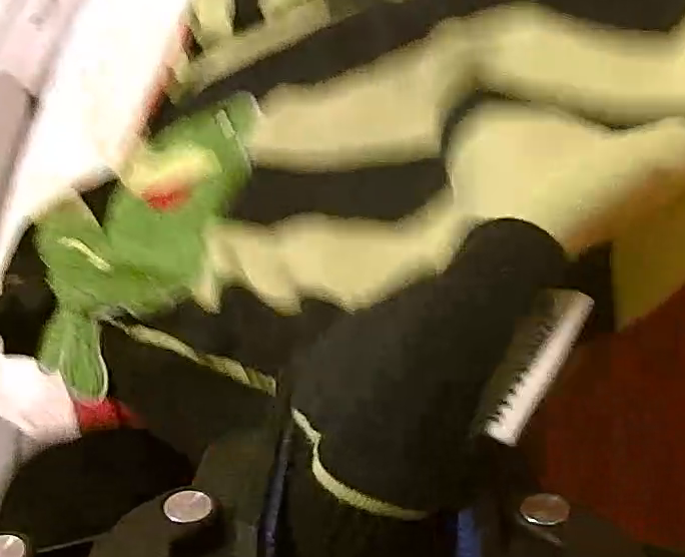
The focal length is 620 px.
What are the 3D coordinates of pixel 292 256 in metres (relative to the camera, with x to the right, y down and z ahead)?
(-0.021, -0.009, 0.261)

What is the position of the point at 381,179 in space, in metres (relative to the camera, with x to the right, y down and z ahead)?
(0.016, -0.041, 0.252)

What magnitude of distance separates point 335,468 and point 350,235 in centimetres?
16.5

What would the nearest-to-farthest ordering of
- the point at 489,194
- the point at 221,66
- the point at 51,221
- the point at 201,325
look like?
the point at 489,194 < the point at 201,325 < the point at 51,221 < the point at 221,66

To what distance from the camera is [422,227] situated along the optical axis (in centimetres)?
22.4

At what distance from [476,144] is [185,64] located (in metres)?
0.310

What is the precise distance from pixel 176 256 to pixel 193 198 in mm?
37

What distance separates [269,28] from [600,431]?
1.022ft

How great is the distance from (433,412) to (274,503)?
0.028 meters

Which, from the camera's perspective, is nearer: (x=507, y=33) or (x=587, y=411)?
(x=587, y=411)

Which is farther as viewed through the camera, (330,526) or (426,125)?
(426,125)

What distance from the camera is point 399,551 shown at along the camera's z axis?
0.087 metres

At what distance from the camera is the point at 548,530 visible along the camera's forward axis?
0.076 metres

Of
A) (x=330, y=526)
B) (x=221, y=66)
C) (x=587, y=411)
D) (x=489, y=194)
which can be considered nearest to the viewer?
(x=330, y=526)

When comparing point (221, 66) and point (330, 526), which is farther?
point (221, 66)

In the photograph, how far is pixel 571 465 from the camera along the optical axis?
162 millimetres

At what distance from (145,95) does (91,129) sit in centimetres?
13.8

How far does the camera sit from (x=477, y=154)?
198 mm

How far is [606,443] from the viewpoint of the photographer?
0.157 meters

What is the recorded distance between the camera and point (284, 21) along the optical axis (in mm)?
353

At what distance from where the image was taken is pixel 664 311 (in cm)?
15.4

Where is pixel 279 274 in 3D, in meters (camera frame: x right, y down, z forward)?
(-0.027, -0.001, 0.262)

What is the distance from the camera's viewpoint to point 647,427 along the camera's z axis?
14.9 centimetres
